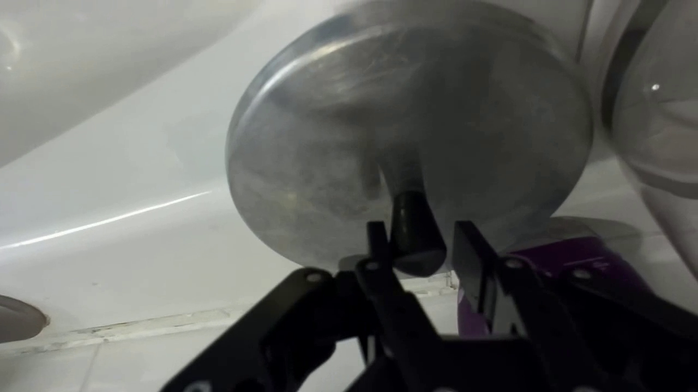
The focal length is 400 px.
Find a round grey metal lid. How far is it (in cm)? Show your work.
Position in the image: (422, 96)
Endpoints: (226, 152), (588, 105)
Apparent size = √((588 − 226)² + (152 − 105)²) = 365 px
Real size ≈ 13.6 cm
Depth = focal length × real size ÷ apparent size = 400 × 13.6 ÷ 365 = 14.9 cm
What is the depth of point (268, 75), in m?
0.14
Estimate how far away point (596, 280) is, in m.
0.12
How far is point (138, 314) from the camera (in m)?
0.29
